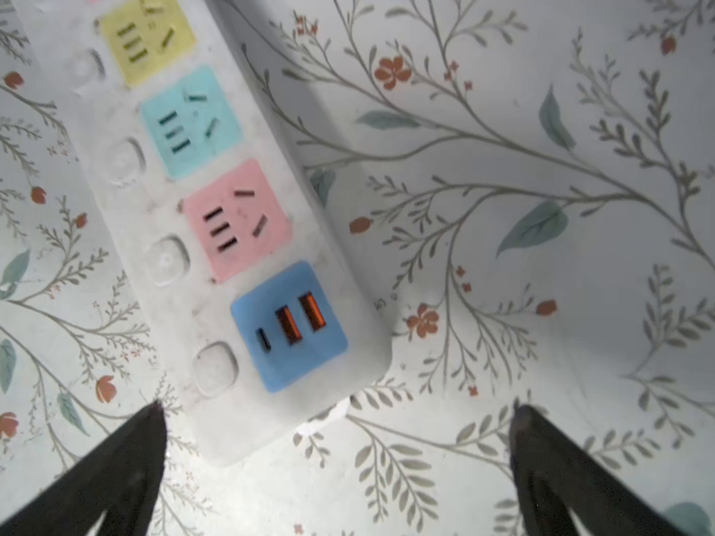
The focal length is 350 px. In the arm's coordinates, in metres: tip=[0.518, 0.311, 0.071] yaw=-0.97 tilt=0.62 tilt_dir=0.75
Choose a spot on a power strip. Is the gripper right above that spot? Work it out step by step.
Power strip: at (269, 333)
Going straight down, the gripper lands at: (343, 391)
Offset right in the image ≈ -0.026 m
Offset up in the image ≈ 0.018 m
Image right, in the arm's axes = (cos(yaw), sin(yaw)) = (cos(-0.97), sin(-0.97)) = (0.565, -0.825)
Image up, in the arm's axes = (-sin(yaw), cos(yaw)) = (0.825, 0.565)
Move = offset right * image right + offset up * image up = -0.026 * (0.565, -0.825) + 0.018 * (0.825, 0.565) = (0.000, 0.032) m
Goal = tip + move = (0.518, 0.311) + (0.000, 0.032) = (0.518, 0.343) m
Distance to move = sqrt(0.000^2 + 0.032^2) = 0.032 m
Lined up (within 0.02 m)? 0.032 >= 0.02, so no
